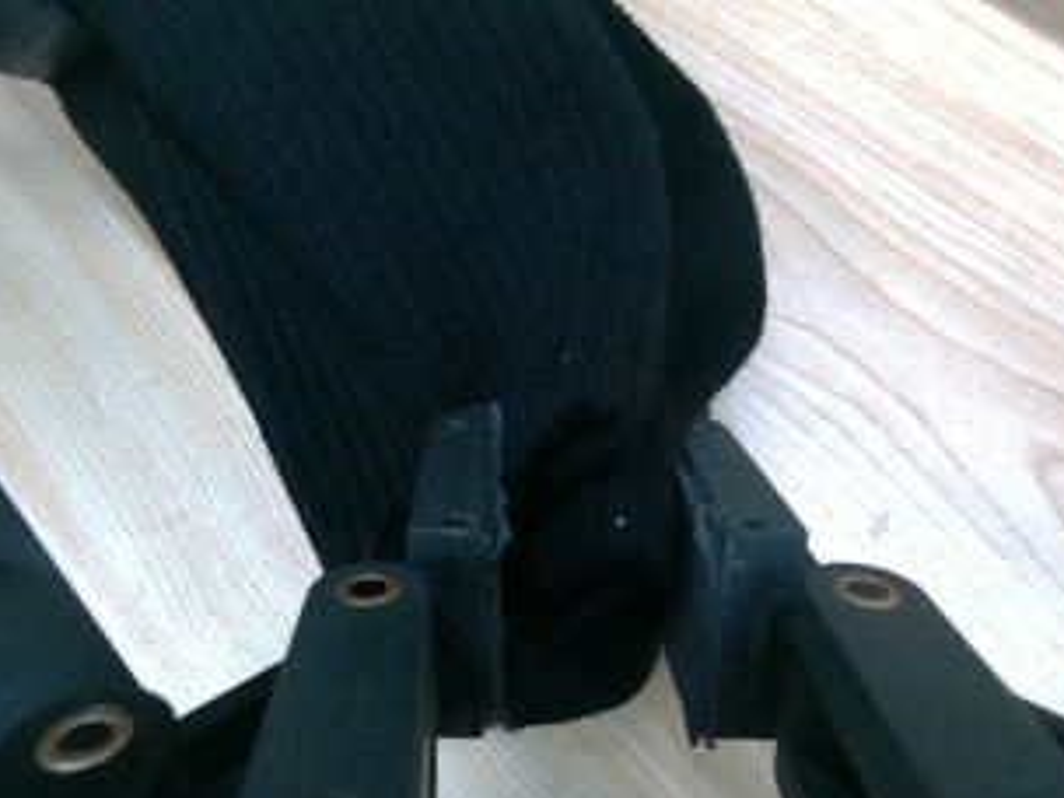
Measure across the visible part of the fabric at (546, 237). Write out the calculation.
Actual span ≈ 8.3 cm
Endpoints: (254, 404), (726, 136)
Apparent span = sqrt((726 - 254)^2 + (404 - 136)^2) = 543 px
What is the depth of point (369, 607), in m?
0.062
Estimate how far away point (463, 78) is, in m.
0.100
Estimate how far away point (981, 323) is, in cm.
12.6
